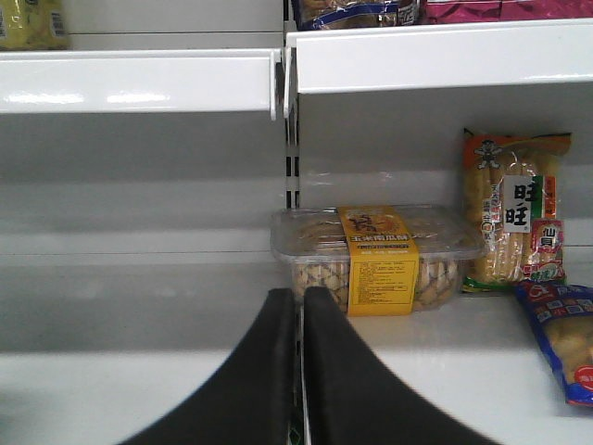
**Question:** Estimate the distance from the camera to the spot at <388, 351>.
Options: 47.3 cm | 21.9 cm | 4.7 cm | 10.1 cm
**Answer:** 47.3 cm

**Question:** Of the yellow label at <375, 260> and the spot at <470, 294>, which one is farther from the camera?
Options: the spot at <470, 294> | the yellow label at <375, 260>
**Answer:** the spot at <470, 294>

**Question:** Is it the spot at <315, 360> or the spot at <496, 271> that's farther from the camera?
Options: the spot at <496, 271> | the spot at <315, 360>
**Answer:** the spot at <496, 271>

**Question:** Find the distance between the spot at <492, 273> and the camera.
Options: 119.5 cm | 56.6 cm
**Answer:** 56.6 cm

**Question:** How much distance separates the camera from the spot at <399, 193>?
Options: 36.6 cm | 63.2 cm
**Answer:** 63.2 cm

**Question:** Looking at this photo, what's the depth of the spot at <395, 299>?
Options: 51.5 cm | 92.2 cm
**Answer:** 51.5 cm

